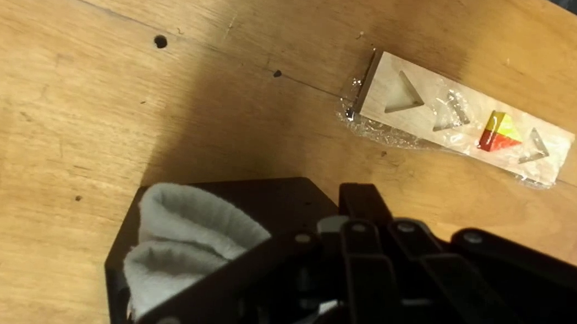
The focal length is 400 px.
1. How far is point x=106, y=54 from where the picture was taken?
The depth is 28.7 centimetres.
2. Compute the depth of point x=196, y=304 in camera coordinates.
Looks like 9.2 centimetres.
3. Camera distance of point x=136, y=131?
Looks like 30.4 centimetres.
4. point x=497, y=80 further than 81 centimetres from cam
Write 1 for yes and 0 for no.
0
